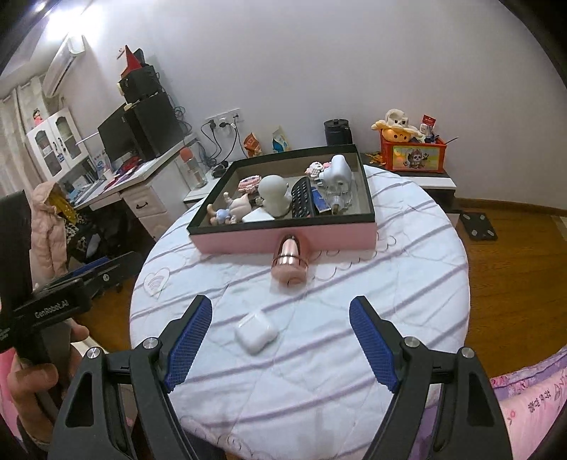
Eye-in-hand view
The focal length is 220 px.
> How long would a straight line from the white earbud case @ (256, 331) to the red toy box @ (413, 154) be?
Somewhere around 41.5 in.
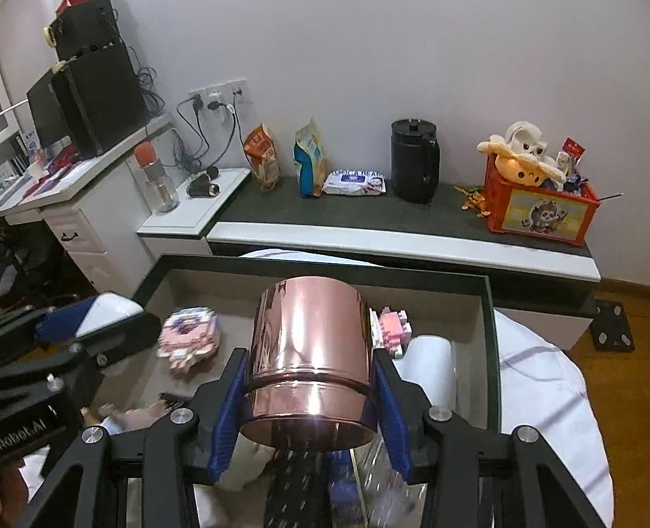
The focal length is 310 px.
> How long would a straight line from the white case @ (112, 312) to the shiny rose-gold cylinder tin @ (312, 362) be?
Somewhere around 4.5 in.
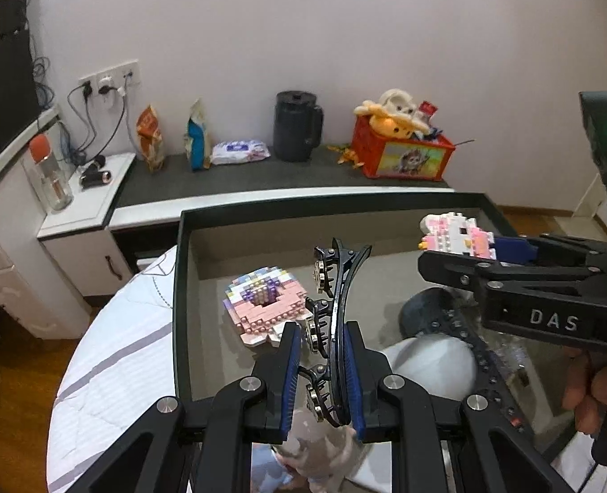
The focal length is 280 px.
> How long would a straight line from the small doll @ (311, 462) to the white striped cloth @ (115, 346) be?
Somewhere around 6.3 in.
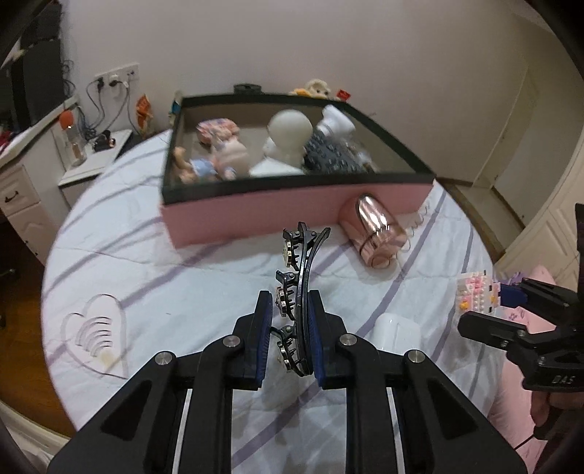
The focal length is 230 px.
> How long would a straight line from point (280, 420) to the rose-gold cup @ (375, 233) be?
Somewhere around 6.1 in.
